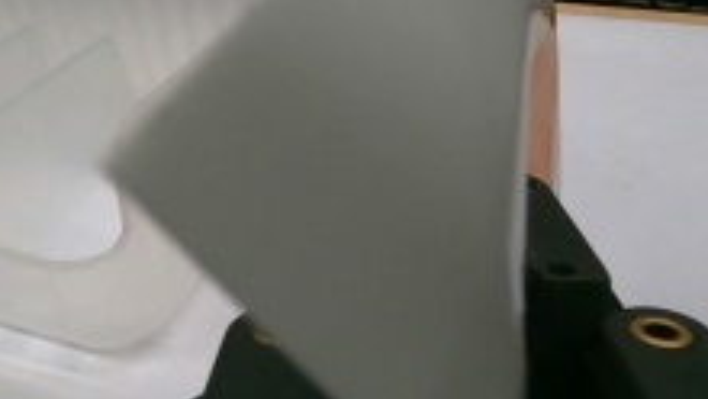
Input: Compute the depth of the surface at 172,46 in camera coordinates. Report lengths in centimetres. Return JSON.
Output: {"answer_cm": 32.3}
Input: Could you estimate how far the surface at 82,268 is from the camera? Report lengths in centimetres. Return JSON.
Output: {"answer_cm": 21.8}
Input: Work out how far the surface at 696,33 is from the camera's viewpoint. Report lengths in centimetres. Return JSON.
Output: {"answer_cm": 42.7}
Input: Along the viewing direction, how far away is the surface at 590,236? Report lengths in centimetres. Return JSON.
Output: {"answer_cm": 28.9}
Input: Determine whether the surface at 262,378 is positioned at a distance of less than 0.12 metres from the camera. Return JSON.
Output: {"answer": true}
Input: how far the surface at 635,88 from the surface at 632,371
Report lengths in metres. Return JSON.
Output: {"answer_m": 0.347}
